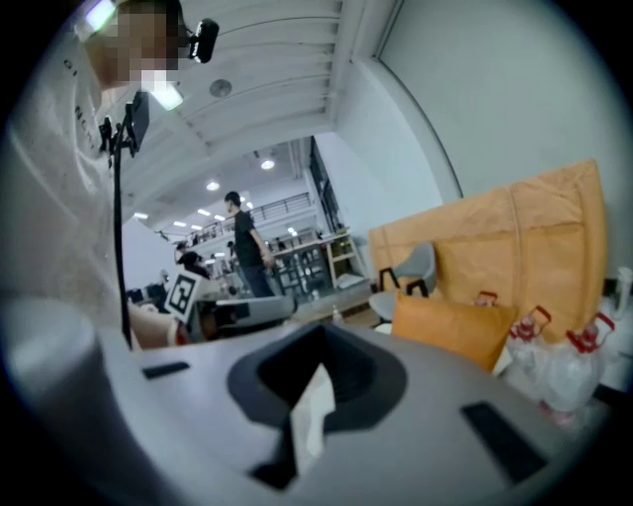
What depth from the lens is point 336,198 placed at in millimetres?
3064

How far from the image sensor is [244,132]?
5.469 ft

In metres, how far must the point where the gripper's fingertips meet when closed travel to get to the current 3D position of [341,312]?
1.615

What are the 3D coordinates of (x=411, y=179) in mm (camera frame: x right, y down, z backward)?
(700, -535, -975)

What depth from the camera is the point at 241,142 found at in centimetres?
168.0

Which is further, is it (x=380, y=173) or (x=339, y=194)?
(x=339, y=194)

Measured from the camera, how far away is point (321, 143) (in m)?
2.760

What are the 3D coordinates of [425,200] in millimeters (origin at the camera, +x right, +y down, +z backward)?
(754, -351, -908)

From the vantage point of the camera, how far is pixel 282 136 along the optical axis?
178.4cm

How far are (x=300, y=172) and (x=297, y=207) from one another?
167.3cm

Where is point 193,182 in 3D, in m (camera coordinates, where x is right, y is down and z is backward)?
(-5.761, -3.028, -5.182)

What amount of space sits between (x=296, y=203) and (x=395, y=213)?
5.809 m

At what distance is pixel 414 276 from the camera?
106.7 cm

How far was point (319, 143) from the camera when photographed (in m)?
2.902

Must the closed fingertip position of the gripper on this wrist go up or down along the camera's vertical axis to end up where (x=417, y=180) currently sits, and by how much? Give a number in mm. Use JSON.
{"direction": "up", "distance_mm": 556}

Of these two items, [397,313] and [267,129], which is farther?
[267,129]

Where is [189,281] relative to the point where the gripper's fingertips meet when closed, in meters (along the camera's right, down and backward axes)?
(-0.168, -0.010, -0.051)

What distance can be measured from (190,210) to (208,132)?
20.684 ft

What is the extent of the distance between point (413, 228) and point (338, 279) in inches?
68.26

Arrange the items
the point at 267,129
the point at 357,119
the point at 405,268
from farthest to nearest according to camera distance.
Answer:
the point at 267,129 → the point at 357,119 → the point at 405,268

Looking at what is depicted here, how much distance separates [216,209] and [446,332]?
8.212m

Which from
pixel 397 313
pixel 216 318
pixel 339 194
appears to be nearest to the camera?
pixel 216 318

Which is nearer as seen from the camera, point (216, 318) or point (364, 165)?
point (216, 318)

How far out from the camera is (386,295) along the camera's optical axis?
1106 millimetres

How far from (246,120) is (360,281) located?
278.0 centimetres

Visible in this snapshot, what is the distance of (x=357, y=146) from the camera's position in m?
1.557

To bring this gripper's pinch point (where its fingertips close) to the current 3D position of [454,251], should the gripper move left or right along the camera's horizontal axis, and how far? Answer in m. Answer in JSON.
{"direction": "right", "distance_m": 0.835}
